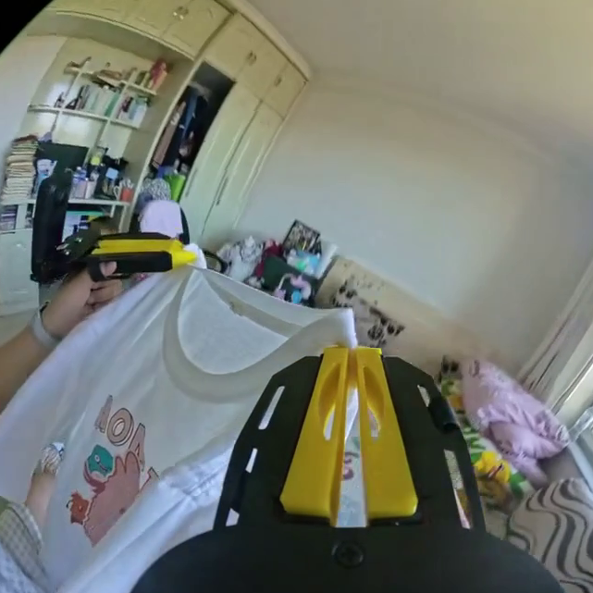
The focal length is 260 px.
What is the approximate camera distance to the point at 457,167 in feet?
5.276

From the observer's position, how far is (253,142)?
7.610 feet

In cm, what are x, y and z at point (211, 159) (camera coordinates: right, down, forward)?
(-75.2, -117.0, 209.1)

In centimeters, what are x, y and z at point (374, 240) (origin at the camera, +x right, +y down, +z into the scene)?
(58.4, -45.5, 196.8)

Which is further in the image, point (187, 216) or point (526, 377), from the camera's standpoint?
point (187, 216)

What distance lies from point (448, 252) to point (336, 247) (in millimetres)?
878

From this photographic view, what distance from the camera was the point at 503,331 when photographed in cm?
141.8

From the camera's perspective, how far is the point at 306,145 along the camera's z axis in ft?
7.472

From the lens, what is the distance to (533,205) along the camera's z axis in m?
1.309

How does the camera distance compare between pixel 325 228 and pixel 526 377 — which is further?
pixel 325 228

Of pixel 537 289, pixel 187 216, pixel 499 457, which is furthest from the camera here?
pixel 187 216

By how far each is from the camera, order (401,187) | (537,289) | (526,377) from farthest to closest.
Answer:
(401,187) → (537,289) → (526,377)

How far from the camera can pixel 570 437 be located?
0.537 meters

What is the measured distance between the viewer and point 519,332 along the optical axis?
1.347 m

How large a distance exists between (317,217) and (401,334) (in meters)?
1.197

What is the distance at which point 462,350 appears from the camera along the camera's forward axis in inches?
62.17

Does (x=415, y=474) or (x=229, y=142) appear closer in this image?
(x=415, y=474)

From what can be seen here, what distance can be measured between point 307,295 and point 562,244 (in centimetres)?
195.0

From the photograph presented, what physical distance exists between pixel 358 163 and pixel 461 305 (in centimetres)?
140.4

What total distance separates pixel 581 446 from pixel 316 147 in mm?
2753

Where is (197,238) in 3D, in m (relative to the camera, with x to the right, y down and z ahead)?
(-0.901, -0.544, 2.334)

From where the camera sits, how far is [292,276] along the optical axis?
1993 millimetres

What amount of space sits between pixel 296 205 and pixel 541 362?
2195 millimetres
